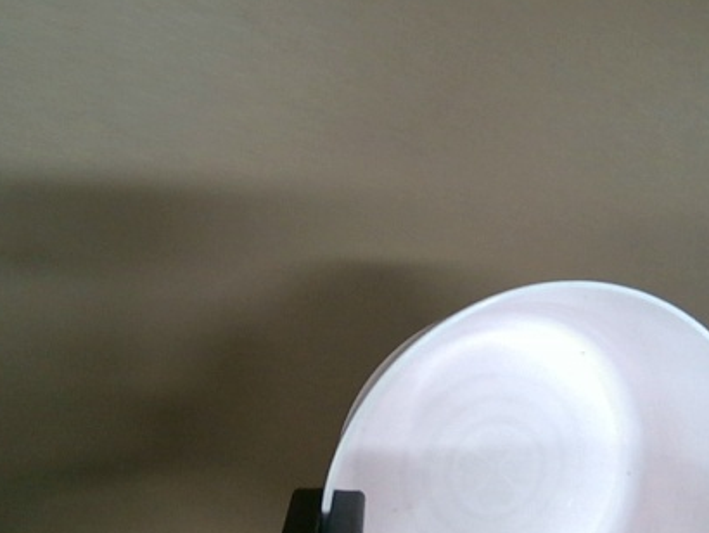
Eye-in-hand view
Depth-wise, the spot at x=165, y=520 exceeds the spot at x=642, y=443 by 69 mm.
The distance between the lens and the spot at x=249, y=424 is 262 mm.
The spot at x=491, y=215 has a depth from the camera of 278 mm.
